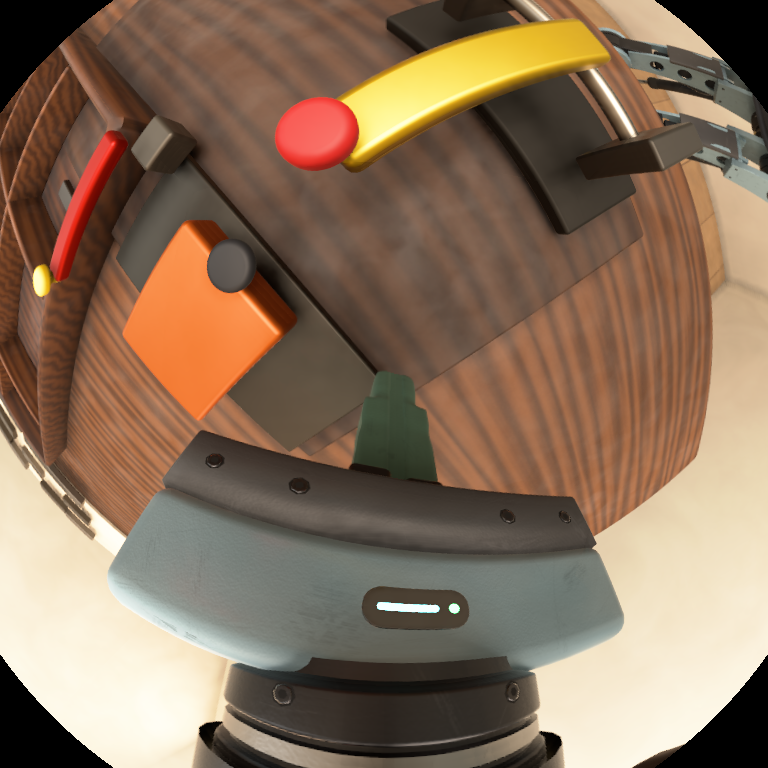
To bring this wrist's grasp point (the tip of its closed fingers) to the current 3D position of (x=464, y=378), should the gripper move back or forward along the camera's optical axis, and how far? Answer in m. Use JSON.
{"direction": "forward", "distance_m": 0.055}

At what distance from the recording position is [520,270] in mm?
157

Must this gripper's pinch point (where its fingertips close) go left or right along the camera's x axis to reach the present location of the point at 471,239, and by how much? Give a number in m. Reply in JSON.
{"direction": "right", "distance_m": 0.049}

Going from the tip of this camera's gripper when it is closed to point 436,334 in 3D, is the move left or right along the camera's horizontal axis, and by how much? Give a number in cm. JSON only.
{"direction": "right", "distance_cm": 3.0}

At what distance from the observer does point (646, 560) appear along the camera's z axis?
472 millimetres

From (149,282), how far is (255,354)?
0.076 metres

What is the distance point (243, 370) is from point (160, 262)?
74 mm

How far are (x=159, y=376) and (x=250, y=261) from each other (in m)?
0.099

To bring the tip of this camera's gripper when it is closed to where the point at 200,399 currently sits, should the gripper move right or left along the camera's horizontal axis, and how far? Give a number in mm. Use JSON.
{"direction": "left", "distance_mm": 110}

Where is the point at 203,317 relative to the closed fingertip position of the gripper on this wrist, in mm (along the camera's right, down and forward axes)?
(-93, -35, -36)

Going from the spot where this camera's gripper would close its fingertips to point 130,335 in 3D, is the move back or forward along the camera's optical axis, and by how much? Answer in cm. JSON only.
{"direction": "back", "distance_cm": 3.3}

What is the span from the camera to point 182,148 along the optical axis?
0.306 ft

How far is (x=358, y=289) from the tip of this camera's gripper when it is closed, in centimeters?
6.5

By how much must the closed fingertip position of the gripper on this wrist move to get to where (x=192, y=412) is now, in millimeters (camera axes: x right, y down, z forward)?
(-120, 15, -8)

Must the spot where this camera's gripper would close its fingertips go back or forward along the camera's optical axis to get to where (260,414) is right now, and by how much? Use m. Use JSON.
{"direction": "forward", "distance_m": 0.045}

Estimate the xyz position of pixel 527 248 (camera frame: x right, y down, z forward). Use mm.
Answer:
(91, -86, 149)

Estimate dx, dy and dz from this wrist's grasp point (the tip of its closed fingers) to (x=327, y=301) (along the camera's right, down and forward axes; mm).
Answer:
(-39, -54, 17)

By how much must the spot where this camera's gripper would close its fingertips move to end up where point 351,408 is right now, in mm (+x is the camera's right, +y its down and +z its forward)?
(-26, 14, 40)

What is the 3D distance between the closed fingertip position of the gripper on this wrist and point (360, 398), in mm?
42

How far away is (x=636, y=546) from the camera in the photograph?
53.1 cm
